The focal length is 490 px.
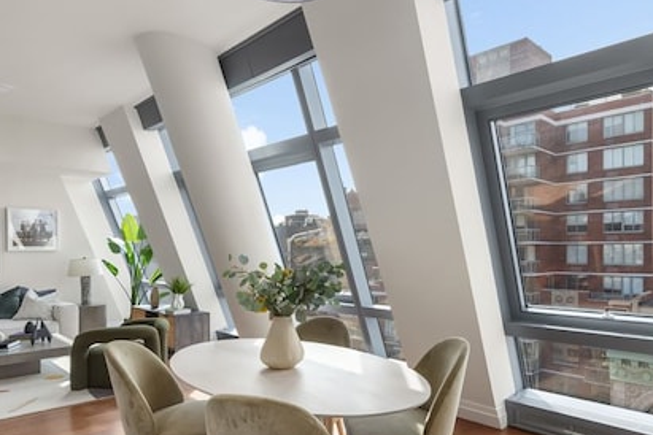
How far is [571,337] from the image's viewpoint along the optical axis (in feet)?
10.4

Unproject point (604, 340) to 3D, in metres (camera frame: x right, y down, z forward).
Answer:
(1.79, 0.79, 3.00)

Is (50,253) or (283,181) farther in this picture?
(50,253)

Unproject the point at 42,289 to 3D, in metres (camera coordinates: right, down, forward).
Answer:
(-4.28, 1.11, 7.43)

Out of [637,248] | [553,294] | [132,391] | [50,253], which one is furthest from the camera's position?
[50,253]

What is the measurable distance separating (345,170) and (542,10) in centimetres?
201

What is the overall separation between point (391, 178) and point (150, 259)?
15.3ft

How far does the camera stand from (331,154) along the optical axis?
4385 millimetres

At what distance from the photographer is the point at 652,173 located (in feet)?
8.94

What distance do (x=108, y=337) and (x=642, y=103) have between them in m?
4.43

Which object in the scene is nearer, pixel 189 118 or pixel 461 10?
pixel 461 10

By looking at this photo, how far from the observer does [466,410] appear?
11.9 feet

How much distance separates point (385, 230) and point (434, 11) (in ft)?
4.79

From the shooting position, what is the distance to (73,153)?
23.6 feet

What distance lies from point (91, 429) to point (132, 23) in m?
3.26

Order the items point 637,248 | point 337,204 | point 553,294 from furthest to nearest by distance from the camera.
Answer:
point 337,204 > point 553,294 > point 637,248

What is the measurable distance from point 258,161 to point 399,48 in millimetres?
2333

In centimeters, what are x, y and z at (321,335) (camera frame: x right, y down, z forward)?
(-3, 82, 330)

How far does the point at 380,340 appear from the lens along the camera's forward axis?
4.53 m

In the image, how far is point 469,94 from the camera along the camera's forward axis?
3195 mm

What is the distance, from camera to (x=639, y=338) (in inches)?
112

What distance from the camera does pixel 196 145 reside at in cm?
459

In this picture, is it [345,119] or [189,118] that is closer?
[345,119]
